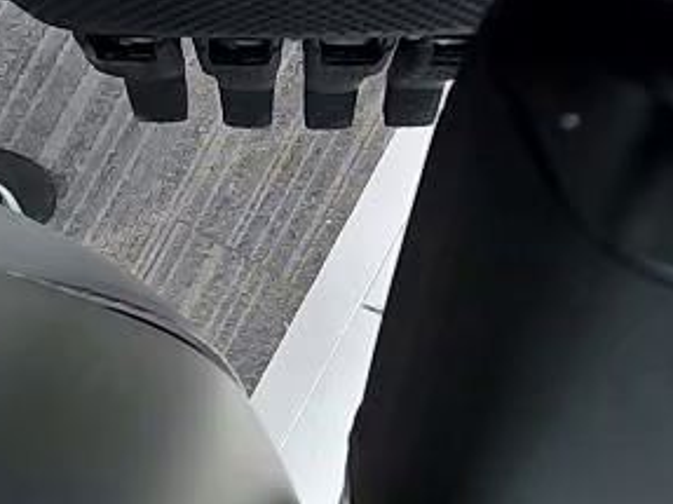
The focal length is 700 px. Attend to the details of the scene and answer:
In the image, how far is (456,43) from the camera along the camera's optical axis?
113 millimetres

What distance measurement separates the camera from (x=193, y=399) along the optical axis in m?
0.07

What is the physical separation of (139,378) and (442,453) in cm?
3.2

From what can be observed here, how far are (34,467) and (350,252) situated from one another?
0.59m

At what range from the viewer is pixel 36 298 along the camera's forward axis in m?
0.08

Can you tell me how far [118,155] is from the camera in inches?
22.39

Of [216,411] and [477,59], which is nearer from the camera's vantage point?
[477,59]

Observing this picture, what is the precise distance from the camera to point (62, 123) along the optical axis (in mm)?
545

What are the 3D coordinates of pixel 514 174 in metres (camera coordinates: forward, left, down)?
(0.046, -0.012, -0.005)

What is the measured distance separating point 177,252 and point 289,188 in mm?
120

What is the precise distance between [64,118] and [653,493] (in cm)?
56.4

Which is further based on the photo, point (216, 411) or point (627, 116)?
point (216, 411)

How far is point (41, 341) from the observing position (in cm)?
7.1

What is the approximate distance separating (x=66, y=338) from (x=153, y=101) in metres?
0.10

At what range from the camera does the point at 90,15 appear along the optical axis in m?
0.08

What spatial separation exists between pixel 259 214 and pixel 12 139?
21.7 cm

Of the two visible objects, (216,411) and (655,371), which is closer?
(655,371)

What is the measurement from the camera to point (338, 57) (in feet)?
0.40

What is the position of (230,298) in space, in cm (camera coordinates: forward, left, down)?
(63.6, 9.8, 4.2)

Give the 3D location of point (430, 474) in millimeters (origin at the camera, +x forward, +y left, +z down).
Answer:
(53, -7, 17)

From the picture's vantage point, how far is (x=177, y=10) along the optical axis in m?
0.08
